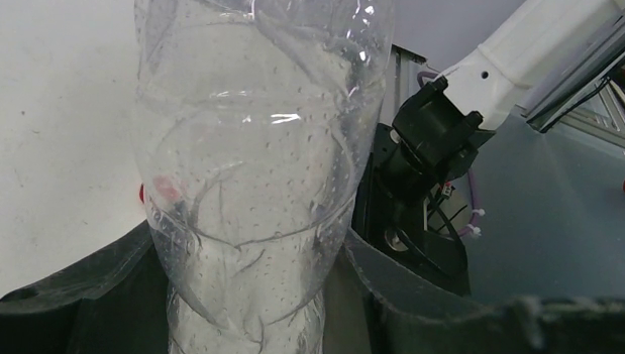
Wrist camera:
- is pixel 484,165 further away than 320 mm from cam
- Yes
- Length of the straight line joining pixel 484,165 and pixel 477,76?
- 27.0 cm or so.
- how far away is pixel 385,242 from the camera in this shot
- 48.7 cm from the camera.
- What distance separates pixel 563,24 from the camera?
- It's roughly 36.8 cm from the lens.
